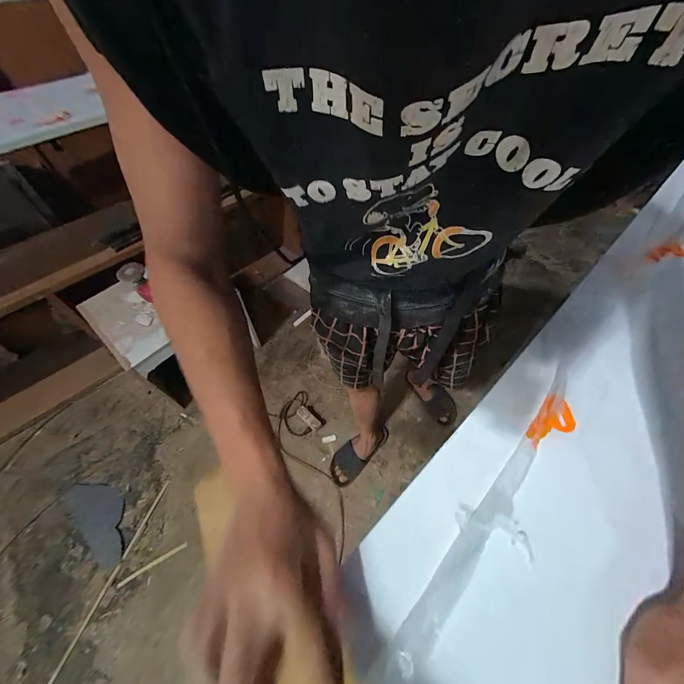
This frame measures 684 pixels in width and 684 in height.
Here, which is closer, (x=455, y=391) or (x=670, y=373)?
(x=670, y=373)

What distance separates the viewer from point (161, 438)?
128.1 cm

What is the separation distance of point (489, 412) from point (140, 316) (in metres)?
1.191

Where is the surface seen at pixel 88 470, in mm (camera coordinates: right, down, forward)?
(-1000, 509, 1187)

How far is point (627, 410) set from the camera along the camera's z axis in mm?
332

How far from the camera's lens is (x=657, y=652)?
208 millimetres

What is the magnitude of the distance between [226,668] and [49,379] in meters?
2.305

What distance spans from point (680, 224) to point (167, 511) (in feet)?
5.168

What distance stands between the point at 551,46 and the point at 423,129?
0.069 meters

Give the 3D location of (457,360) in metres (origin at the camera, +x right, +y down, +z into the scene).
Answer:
(0.242, 0.039, 0.629)

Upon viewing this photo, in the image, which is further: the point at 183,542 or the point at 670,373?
the point at 183,542

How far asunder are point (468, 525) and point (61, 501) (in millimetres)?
1545

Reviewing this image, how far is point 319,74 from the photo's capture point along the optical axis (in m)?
0.167

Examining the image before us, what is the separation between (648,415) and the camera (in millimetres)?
326

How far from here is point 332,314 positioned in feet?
1.743

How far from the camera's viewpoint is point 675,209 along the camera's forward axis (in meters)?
0.512

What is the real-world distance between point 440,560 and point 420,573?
0.069 feet

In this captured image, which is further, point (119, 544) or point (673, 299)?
point (119, 544)

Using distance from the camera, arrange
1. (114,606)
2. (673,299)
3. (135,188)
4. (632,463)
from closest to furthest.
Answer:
(135,188), (632,463), (673,299), (114,606)

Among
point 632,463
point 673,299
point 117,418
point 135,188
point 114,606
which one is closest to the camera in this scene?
point 135,188

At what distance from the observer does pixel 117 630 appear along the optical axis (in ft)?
3.000

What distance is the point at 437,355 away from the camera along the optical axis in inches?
21.57

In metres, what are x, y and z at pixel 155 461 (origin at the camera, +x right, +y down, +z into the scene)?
(-0.756, 0.485, 1.221)
